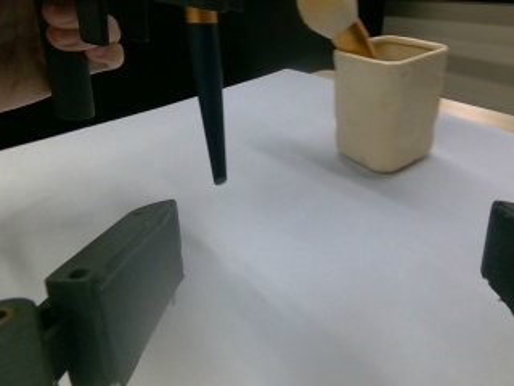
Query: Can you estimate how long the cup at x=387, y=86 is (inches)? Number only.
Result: 5.4
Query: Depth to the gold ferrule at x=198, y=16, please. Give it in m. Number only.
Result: 0.187
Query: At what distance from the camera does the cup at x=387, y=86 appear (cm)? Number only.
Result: 28.6
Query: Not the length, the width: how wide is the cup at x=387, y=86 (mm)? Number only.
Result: 94
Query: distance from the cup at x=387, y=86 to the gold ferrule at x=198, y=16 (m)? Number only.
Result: 0.161
